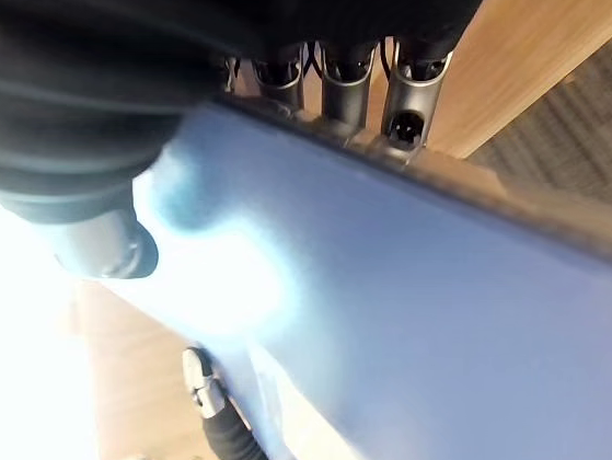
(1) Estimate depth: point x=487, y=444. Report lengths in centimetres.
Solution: 7.2 cm.
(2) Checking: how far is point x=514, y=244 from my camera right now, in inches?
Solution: 2.0 in.
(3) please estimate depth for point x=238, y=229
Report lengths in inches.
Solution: 3.6 in.
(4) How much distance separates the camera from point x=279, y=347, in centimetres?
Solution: 12.2 cm.
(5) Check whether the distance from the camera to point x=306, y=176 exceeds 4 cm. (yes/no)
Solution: Yes.
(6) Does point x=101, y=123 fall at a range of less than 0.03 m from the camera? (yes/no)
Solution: No.
